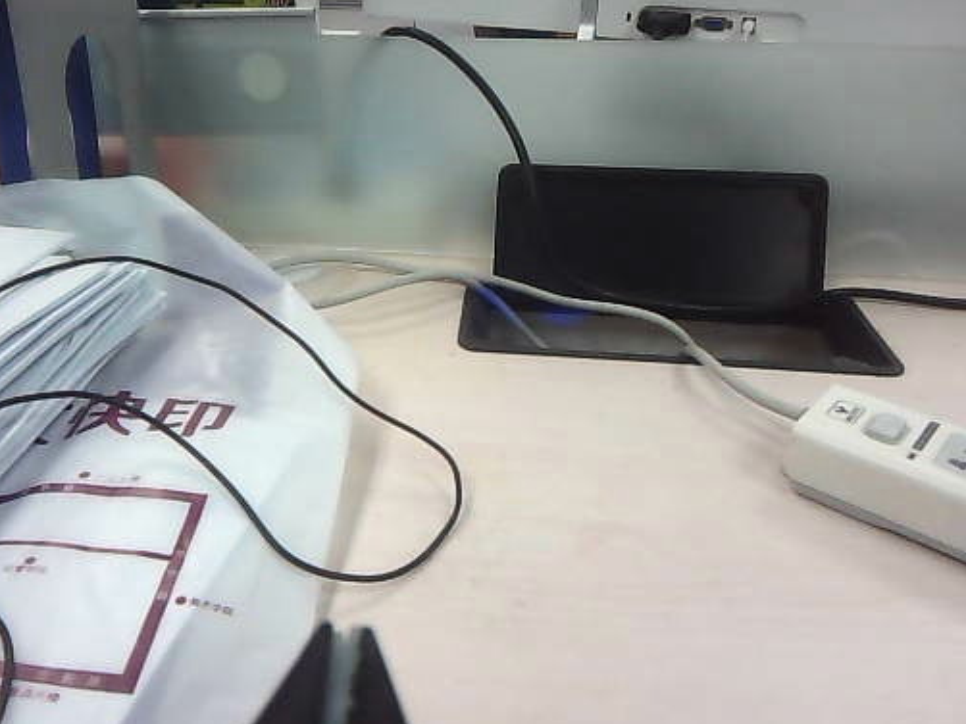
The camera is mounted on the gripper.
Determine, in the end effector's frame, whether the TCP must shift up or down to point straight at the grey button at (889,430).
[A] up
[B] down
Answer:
[B] down
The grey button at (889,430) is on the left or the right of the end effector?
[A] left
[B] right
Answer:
[B] right
